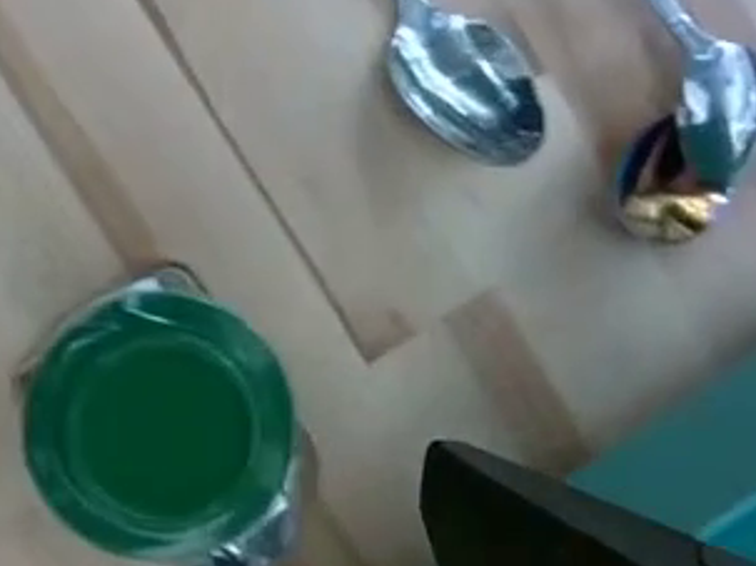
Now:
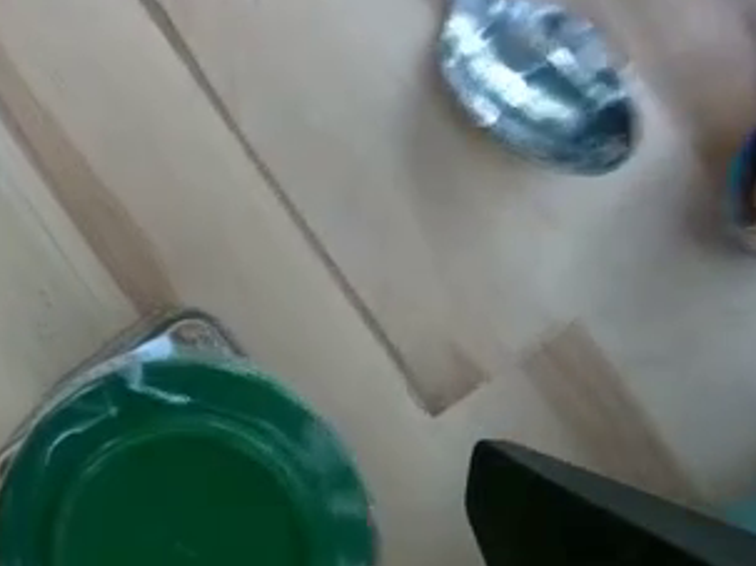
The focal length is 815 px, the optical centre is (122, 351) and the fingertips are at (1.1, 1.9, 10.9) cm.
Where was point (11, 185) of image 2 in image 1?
[21, 153]
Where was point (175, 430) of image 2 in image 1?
[163, 342]
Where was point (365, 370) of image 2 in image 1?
[312, 318]
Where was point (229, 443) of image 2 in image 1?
[202, 351]
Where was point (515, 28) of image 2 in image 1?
[450, 39]
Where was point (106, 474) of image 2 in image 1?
[111, 372]
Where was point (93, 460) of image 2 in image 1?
[102, 361]
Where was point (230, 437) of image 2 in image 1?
[205, 353]
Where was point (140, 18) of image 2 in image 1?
[137, 15]
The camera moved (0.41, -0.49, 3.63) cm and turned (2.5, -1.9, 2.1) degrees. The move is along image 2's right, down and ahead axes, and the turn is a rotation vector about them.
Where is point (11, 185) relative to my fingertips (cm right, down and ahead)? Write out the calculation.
Match in image 1: (21, 153)
Lens distortion: small
Without the rotation = (21, 153) rotated by (-2.5, 1.9, -2.1) degrees = (43, 194)
Shift in x = 43 − 11 = 32 px
Pixels from centre = 43 − 122 = -79 px
Depth = (focal length × move right − pixels from centre × move ahead) ÷ shift = (815 × 0.41 − (-79) × 3.63) ÷ 32 = (334.15 − (-286.77)) ÷ 32 = 620.92 ÷ 32 = 19.4 cm
Right of the camera = (x − centre x) × depth ÷ focal length = (11 − 122) × 19.4 ÷ 815 = -2.6 cm
Down from the camera = (y − centre y) × depth ÷ focal length = (185 − 351) × 19.4 ÷ 815 = -4.0 cm
Offset = (right, down, depth) − fingertips = (-2.6, -4.0, 19.4) − (1.1, 1.9, 10.9) = (-3.7, -5.9, 8.5) cm
Between the fingers? no
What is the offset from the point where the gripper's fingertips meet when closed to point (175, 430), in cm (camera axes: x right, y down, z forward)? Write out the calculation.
Match in image 1: (163, 342)
Lens distortion: small
Without the rotation = (163, 342) rotated by (-2.5, 1.9, -2.1) degrees = (190, 376)
Shift in y = 376 − 430 = -54 px
Pixels from centre = 376 − 351 = 25 px
Depth = (focal length × move down − pixels from centre × move ahead) ÷ shift = (815 × (-0.49) − 25 × 3.63) ÷ (-54) = (-399.35 − 90.75) ÷ (-54) = -490.1 ÷ (-54) = 9.1 cm
Right of the camera = (x − centre x) × depth ÷ focal length = (175 − 122) × 9.1 ÷ 815 = 0.6 cm
Down from the camera = (y − centre y) × depth ÷ focal length = (430 − 351) × 9.1 ÷ 815 = 0.9 cm
Offset = (right, down, depth) − fingertips = (0.6, 0.9, 9.1) − (1.1, 1.9, 10.9) = (-0.5, -1.0, -1.8) cm
Between the fingers? maybe
